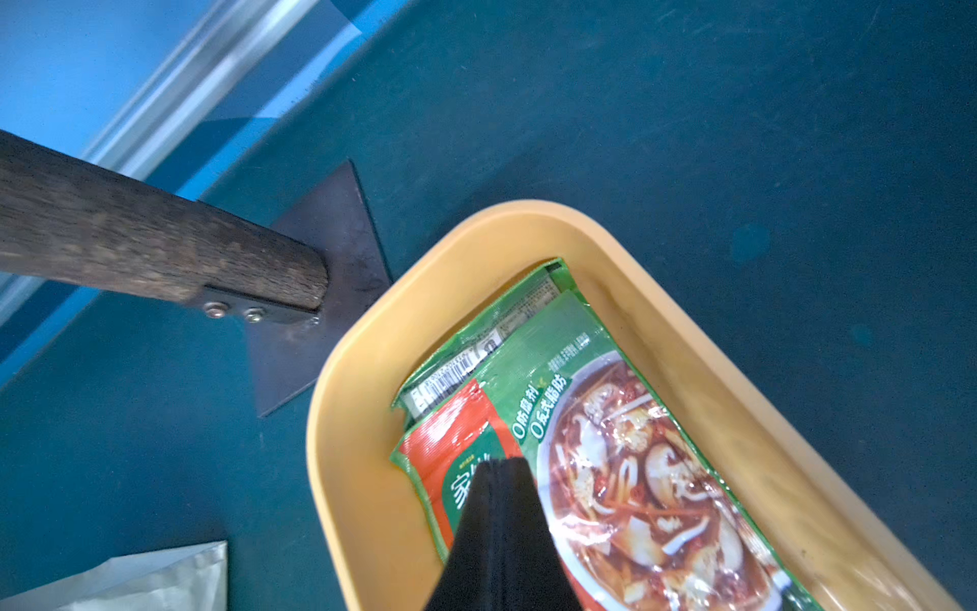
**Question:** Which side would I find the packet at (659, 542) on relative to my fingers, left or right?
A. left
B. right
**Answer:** B

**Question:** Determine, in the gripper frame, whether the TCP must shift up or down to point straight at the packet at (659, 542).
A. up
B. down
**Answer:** B

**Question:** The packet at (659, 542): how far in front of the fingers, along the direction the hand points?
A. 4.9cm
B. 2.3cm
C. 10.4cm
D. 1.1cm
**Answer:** D

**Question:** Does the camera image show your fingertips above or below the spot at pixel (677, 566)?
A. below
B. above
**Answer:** B

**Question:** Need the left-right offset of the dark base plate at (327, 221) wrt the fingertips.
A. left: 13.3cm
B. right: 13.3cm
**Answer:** A

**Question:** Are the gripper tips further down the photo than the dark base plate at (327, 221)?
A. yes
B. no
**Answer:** A

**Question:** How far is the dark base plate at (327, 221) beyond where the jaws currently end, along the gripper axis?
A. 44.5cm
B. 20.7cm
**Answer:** B

